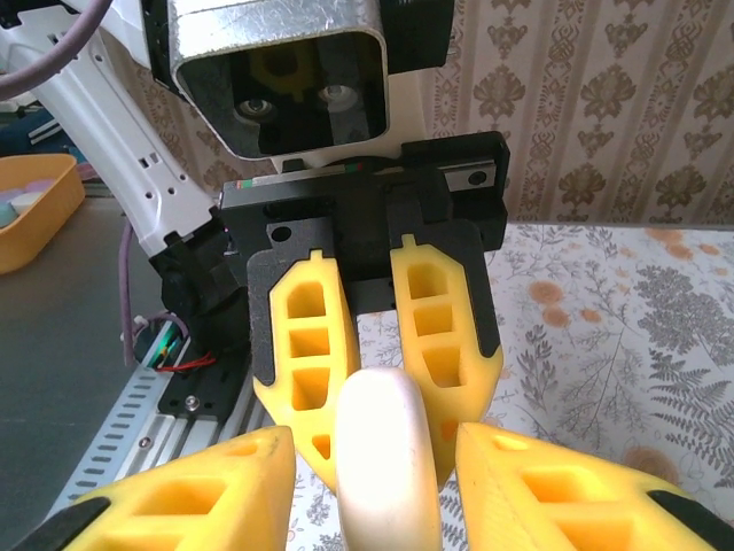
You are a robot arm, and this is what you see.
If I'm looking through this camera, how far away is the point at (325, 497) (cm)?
Roughly 35.9 cm

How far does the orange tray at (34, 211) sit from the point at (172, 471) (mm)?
Roughly 715 mm

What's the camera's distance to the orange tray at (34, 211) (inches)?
Roughly 24.5 in

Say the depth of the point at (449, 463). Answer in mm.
Roughly 106 mm

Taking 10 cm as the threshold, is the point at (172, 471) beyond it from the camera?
No

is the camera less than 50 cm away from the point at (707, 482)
Yes

